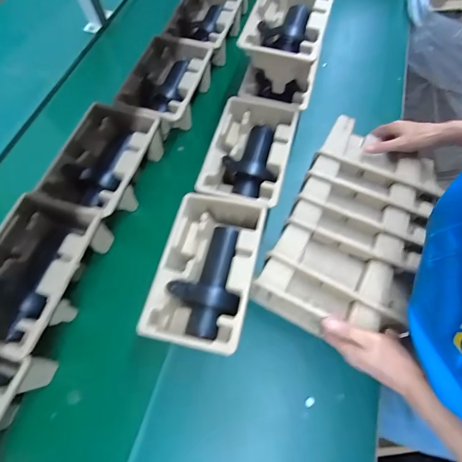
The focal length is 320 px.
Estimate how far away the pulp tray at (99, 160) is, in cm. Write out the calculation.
Endpoints: (132, 108), (84, 206)
Physical span ≈ 21.9 cm
Span in pixels = √((132 − 84)² + (206 − 108)²) = 109 px
Depth = focal length × physical span / span in pixels = 320 × 21.9 / 109 = 64.3 cm
